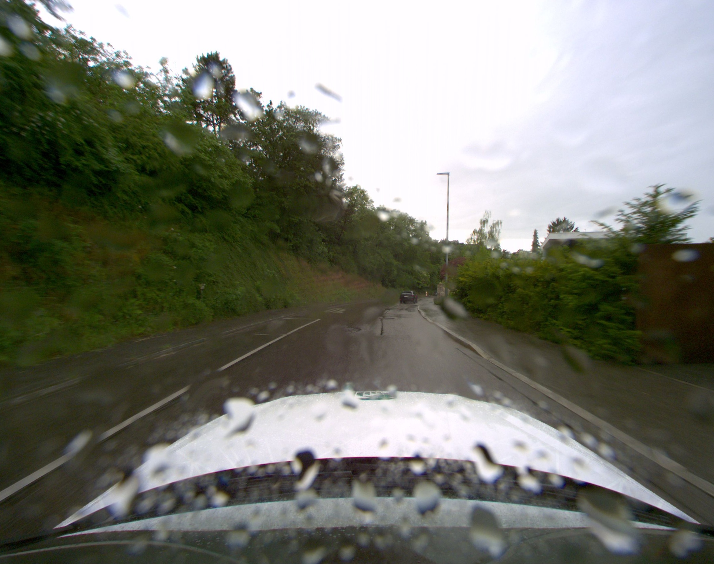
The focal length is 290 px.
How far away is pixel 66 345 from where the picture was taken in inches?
243

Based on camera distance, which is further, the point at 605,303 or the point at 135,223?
the point at 135,223

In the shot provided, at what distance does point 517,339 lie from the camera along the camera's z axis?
716cm

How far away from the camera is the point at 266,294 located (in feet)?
53.4

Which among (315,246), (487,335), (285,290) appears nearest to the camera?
(487,335)

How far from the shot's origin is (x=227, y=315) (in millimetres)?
12467

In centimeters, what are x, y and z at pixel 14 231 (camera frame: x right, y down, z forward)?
(-702, -102, 612)

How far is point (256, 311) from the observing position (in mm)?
15530

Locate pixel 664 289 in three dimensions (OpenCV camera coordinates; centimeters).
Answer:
(516, 12, 461)

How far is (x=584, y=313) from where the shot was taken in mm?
5594

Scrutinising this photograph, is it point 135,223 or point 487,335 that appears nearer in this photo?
point 487,335

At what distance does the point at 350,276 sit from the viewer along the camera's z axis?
37.1m

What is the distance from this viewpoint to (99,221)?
8430 mm

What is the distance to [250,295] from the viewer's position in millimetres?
14411

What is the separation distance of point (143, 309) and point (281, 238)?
51.9 ft

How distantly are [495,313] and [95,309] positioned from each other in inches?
459

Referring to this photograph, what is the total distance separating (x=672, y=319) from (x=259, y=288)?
15488mm

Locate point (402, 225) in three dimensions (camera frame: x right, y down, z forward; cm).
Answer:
(1000, -1213, 6168)

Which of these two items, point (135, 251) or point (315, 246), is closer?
point (135, 251)

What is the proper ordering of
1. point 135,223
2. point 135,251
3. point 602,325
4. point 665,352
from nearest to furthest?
point 665,352 → point 602,325 → point 135,251 → point 135,223

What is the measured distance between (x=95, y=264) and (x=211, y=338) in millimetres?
3489

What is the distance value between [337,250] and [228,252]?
21.5 meters

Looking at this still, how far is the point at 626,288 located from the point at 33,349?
10621 millimetres
